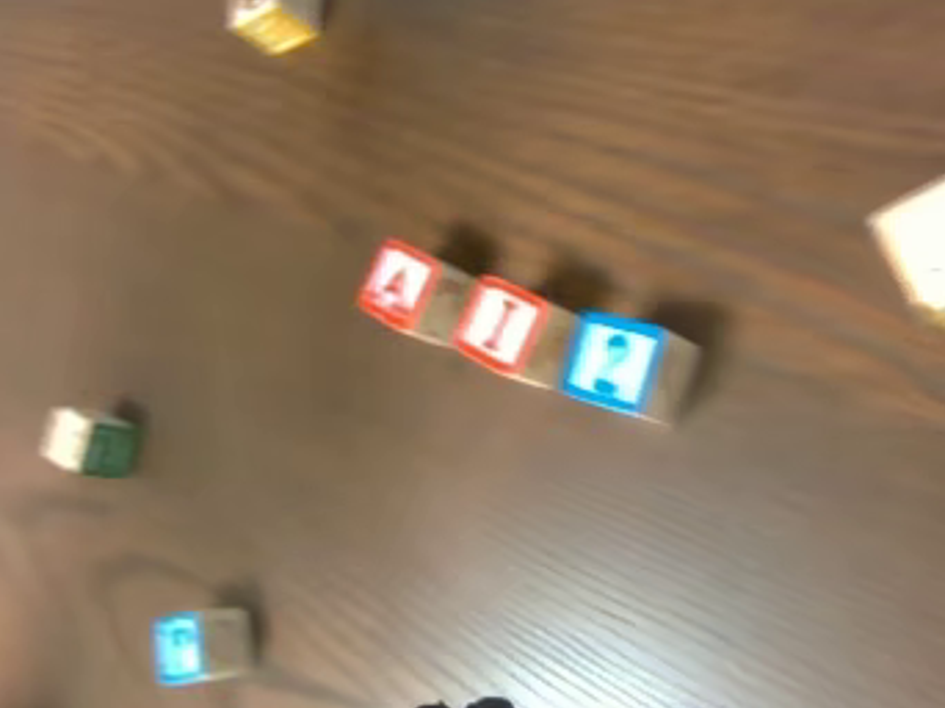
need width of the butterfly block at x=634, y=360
3.0 centimeters
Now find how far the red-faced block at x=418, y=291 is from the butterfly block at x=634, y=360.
9.7 centimeters
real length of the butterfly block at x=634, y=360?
4.5 centimeters
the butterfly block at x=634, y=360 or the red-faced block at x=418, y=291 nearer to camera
the butterfly block
